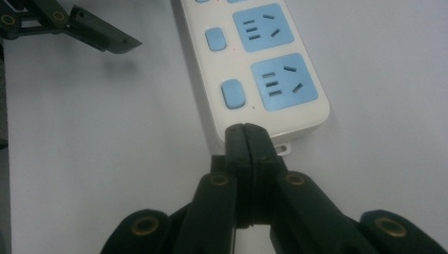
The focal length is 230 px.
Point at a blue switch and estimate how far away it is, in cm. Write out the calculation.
Position in the image: (232, 90)
Opposite edges: (224, 96), (243, 91)
Size in the image = sqrt((243 - 224)^2 + (96 - 91)^2) = 20 px
Actual size ≈ 1.2 cm
Distance = focal length * actual size / size in the image = 230 * 1.2 / 20 = 13.8 cm
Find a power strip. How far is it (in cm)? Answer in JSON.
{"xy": [257, 87], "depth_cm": 14.4}
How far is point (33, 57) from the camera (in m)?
0.186
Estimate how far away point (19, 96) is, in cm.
17.7
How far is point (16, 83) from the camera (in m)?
0.180
